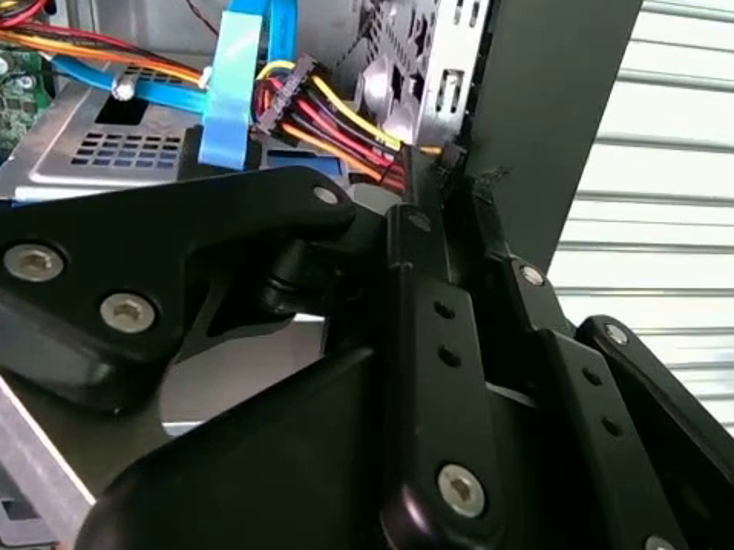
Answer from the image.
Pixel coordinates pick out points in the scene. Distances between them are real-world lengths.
- the spot at [576, 411] to the spot at [500, 544] straight line: 3 cm
- point-to-point distance the spot at [120, 95]–the spot at [512, 392]: 20 cm
- camera depth of the spot at [120, 95]: 23 cm
- distance camera to the spot at [500, 544]: 6 cm
- distance from camera to the spot at [576, 411]: 8 cm
- camera range to the spot at [314, 143]: 17 cm
- lens-to-spot at [48, 466] distance: 7 cm
